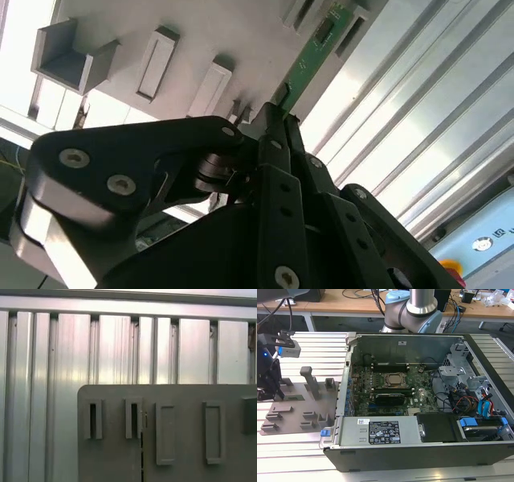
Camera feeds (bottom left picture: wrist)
What's the camera's distance to the ram at x=144, y=464? No need to be exact.
Answer: Depth: 258 mm.
For this image, determine the depth of the point at x=191, y=470. No need to be exact.
Answer: 261 mm, roughly.
If I drew a straight line from the point at x=164, y=361 to the ram at x=144, y=464, how long would it be? No need to be exact.
Answer: I get 102 mm.
